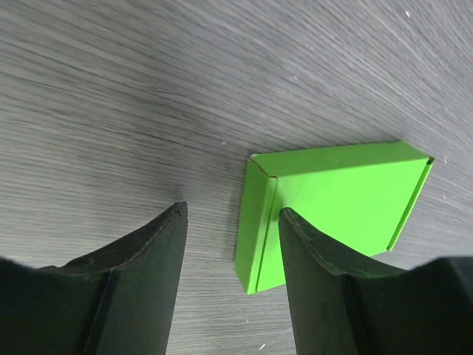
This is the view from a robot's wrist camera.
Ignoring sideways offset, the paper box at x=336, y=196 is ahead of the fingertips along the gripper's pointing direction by 16 millimetres.
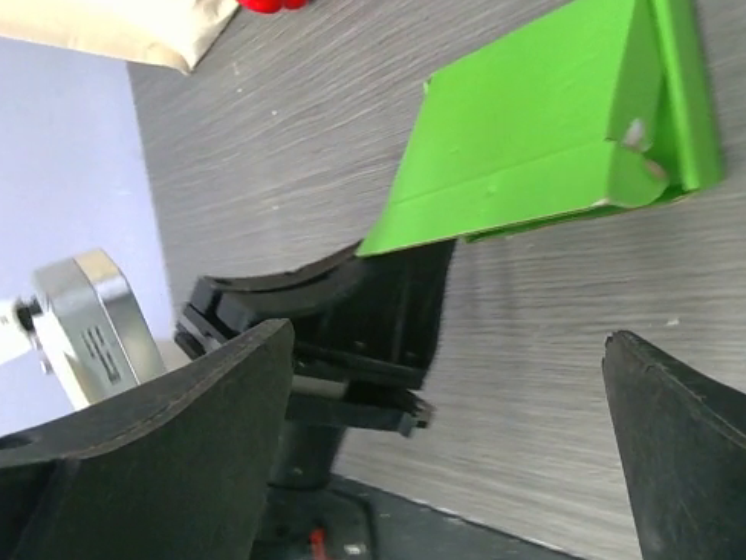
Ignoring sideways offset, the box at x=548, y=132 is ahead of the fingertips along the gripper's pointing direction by 86 millimetres.
